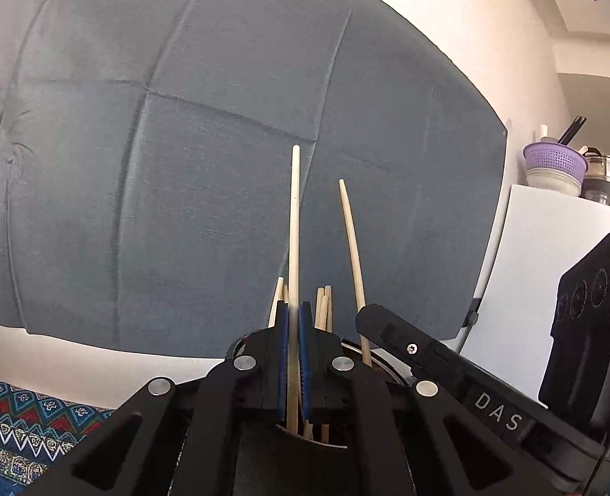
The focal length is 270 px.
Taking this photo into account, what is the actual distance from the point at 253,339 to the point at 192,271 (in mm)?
229

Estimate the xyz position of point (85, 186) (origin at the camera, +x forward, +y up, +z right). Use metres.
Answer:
(0.211, 0.063, -0.226)

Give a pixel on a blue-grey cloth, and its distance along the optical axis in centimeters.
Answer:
(158, 175), 24.7 centimeters

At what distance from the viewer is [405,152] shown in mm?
397

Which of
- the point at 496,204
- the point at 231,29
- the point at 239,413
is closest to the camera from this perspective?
the point at 239,413

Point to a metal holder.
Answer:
(385, 368)

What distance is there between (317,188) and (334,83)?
0.476 ft

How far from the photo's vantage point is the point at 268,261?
1.097 feet

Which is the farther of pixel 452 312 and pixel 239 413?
pixel 452 312

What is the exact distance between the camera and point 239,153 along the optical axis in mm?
282

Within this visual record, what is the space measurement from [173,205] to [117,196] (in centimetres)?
6.3

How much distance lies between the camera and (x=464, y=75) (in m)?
0.437

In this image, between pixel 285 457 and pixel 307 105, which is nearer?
pixel 285 457

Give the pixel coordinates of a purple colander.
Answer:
(556,162)

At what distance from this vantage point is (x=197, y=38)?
22.1 centimetres

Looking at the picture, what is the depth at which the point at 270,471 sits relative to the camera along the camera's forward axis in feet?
0.279

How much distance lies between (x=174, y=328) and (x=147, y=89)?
0.917 ft

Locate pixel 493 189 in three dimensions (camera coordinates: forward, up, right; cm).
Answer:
(58.8, 15.1, 50.2)

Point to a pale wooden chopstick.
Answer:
[294, 228]

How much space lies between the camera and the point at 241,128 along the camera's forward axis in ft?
0.903

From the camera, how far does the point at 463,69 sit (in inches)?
16.95
